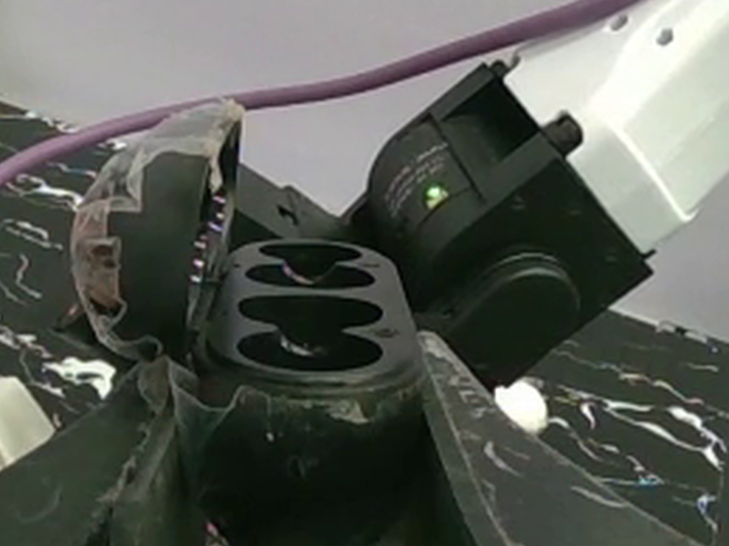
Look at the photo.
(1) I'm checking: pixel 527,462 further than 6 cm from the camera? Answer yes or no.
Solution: Yes
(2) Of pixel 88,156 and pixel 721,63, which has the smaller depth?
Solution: pixel 721,63
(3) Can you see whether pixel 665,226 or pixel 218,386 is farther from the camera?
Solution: pixel 665,226
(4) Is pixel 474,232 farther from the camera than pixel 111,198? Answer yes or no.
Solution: Yes
